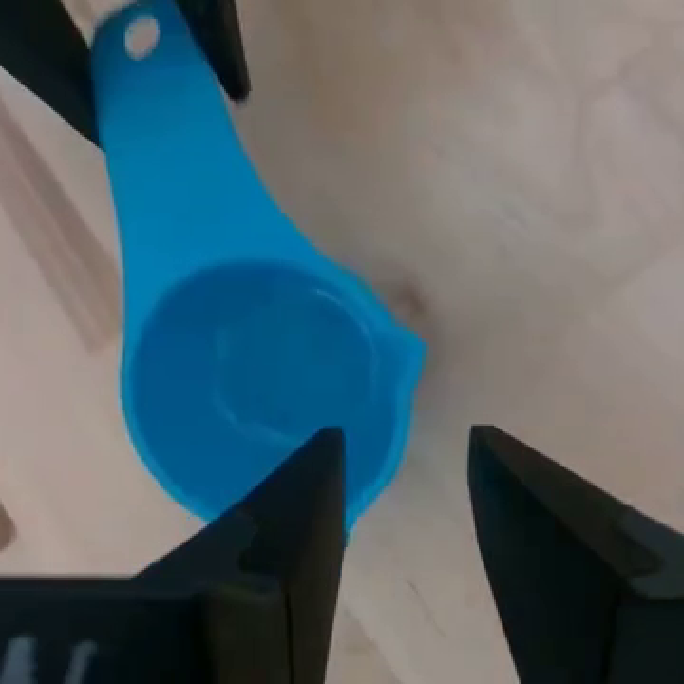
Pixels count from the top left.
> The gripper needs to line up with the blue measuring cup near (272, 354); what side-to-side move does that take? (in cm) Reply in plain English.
The lateral shift required before the jaws line up with the blue measuring cup near (272, 354) is 3.0 centimeters left.
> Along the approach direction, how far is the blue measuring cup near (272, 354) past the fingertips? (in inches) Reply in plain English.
The along-axis distance from the fingertips to the blue measuring cup near (272, 354) works out to 2.4 inches.
